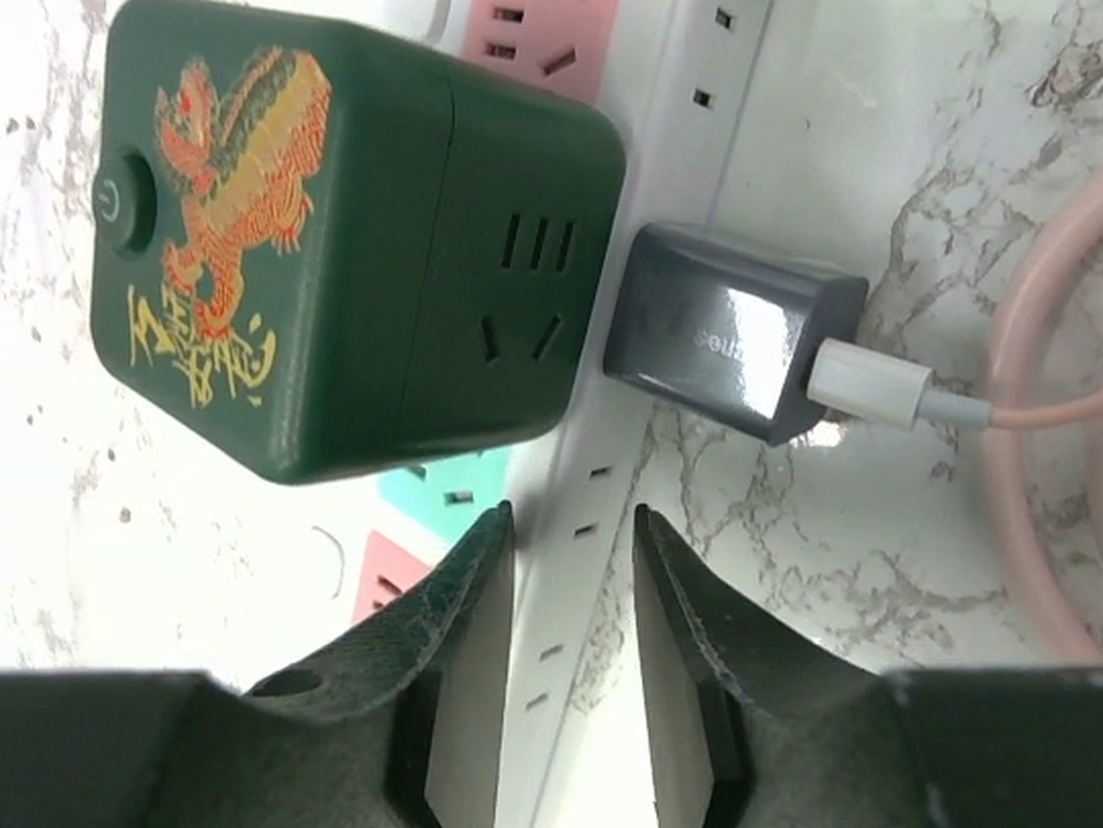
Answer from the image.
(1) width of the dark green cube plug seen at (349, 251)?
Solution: The dark green cube plug seen at (349, 251): about 73 millimetres.
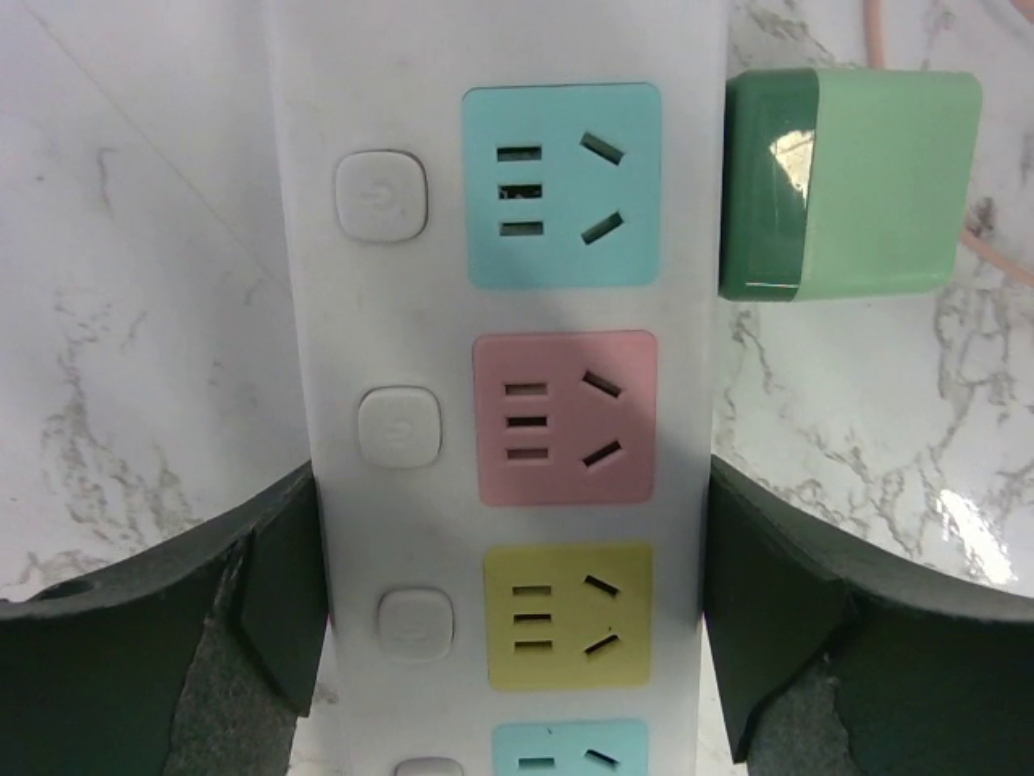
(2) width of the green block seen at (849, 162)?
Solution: The green block seen at (849, 162): about 44 millimetres.
